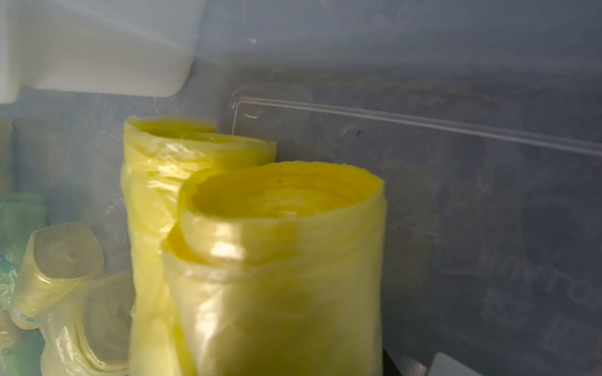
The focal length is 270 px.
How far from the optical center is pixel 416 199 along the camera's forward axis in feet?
0.29

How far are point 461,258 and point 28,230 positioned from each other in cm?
41.9

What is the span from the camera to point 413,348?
0.310ft

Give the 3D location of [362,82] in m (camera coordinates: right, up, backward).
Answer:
(0.021, 0.034, -0.093)

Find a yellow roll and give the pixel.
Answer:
(282, 296)

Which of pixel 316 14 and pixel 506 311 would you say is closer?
pixel 506 311

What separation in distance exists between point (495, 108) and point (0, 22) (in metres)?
0.14

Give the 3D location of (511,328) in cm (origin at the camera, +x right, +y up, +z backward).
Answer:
(6.2, -3.9, -7.9)

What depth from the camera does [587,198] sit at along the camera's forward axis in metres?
0.07

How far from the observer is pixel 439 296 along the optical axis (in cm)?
8.8

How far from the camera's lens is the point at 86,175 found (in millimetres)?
236

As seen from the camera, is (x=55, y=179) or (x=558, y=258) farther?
(x=55, y=179)

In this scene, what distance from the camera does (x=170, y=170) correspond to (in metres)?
0.08

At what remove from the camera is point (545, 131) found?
70mm

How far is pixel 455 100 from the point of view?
8.0 centimetres

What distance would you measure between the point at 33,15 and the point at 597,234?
0.16 m

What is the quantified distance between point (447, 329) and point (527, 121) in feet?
0.21

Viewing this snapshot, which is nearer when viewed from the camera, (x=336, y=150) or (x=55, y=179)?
(x=336, y=150)
